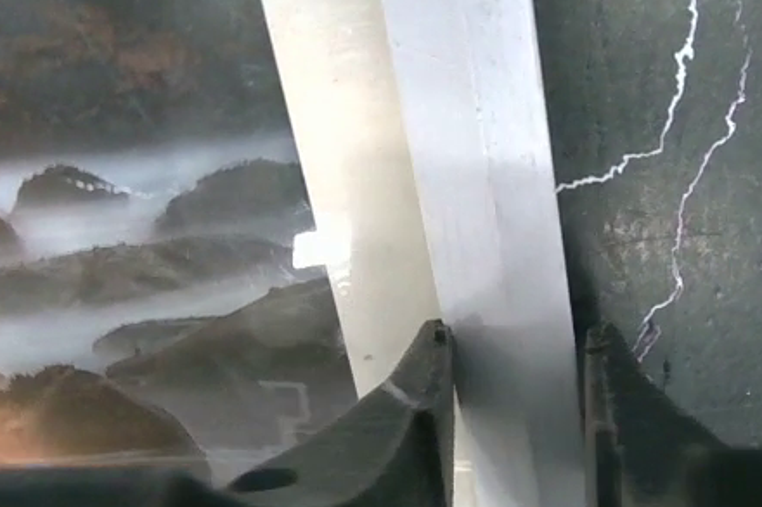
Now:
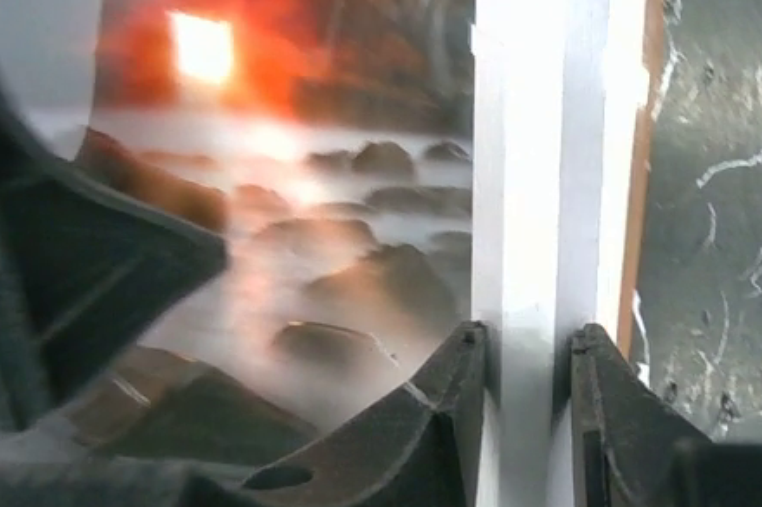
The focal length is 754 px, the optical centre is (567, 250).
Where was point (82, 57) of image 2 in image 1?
out of view
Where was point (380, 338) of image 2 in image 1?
out of view
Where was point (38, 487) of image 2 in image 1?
on the gripper
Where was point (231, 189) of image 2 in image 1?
out of view
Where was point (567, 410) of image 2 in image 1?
on the gripper
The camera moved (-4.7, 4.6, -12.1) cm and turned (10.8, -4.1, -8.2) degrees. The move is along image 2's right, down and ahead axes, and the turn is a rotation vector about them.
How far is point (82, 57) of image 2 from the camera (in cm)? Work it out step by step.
In image 1: out of view, so can't triangulate
Estimated depth ≈ 26.4 cm
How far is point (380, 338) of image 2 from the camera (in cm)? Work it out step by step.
In image 1: out of view, so can't triangulate
Estimated depth ≈ 27.8 cm
